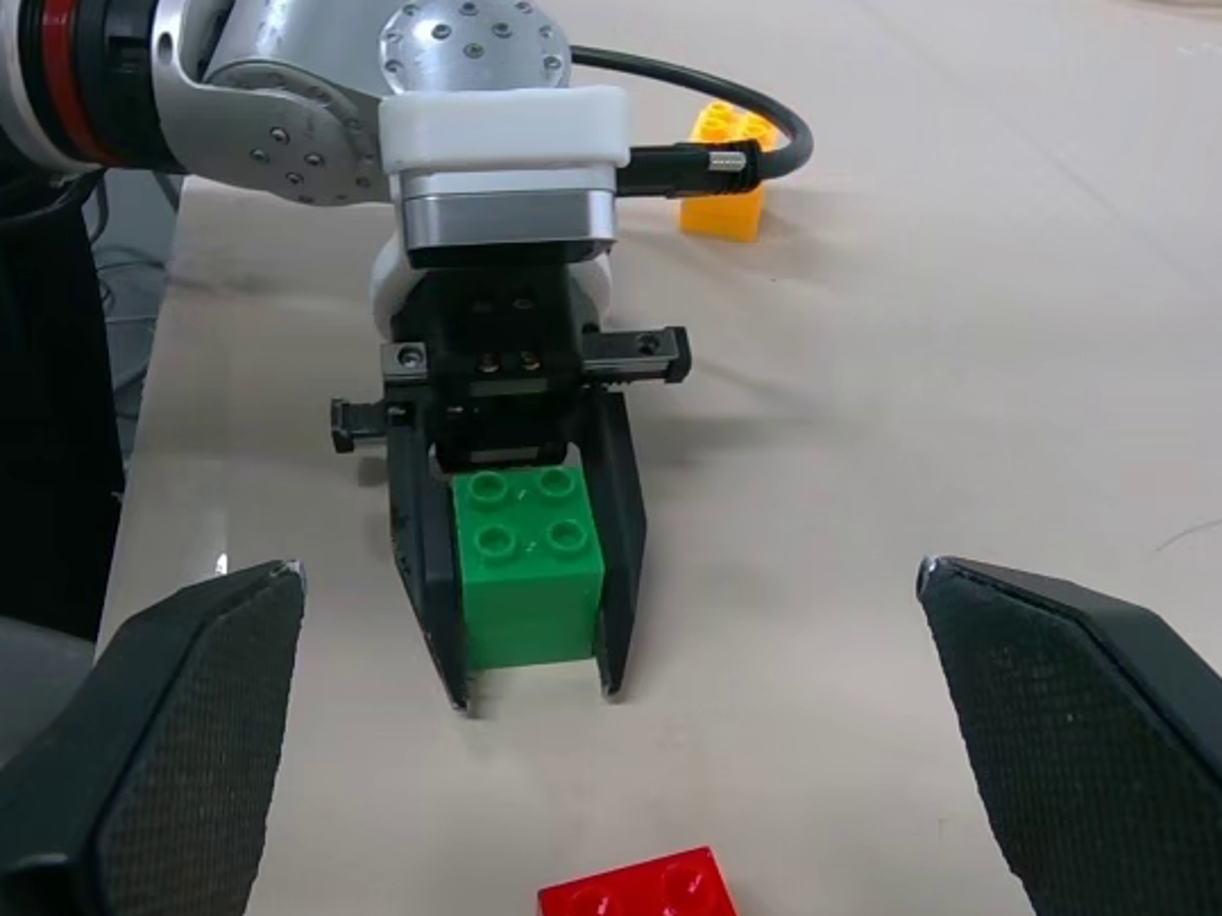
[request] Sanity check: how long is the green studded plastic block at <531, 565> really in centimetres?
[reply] 4.5 cm
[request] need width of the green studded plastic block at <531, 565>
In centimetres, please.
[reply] 3.0 cm
